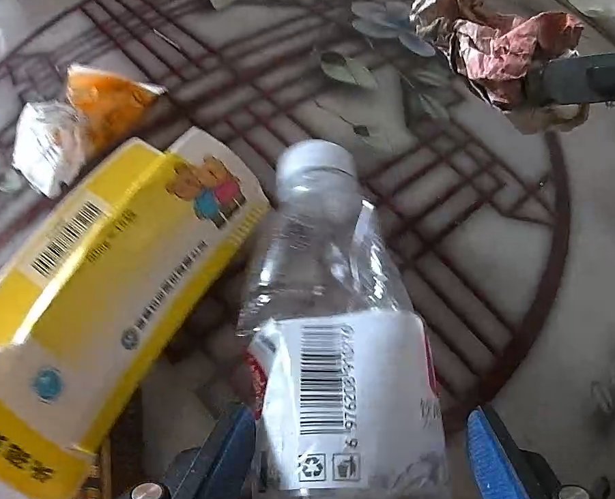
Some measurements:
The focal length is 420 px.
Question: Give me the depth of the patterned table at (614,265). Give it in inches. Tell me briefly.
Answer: Looks like 7.8 inches.

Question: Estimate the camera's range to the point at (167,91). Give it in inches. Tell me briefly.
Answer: Roughly 9.2 inches from the viewpoint.

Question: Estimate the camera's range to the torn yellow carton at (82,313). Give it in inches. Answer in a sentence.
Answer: It's about 4.5 inches away.

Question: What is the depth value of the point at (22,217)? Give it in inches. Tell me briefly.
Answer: Roughly 7.5 inches.

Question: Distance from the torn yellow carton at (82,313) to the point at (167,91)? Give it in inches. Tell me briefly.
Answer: ~6.6 inches

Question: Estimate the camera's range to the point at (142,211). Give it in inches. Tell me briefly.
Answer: About 5.3 inches.

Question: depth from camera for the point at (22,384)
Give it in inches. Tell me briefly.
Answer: Around 3.8 inches.

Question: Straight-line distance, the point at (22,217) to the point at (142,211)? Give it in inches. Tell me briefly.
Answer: Close to 4.5 inches.

